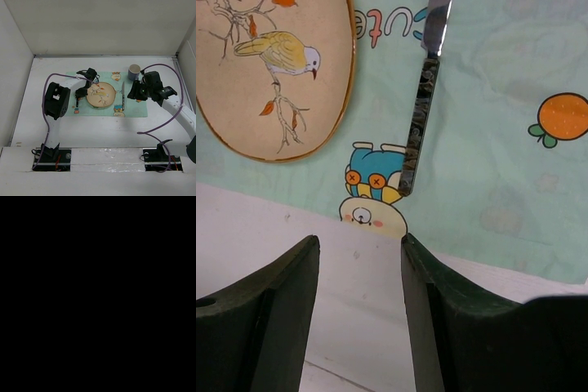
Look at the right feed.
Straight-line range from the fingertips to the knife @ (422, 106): 15.6 centimetres.
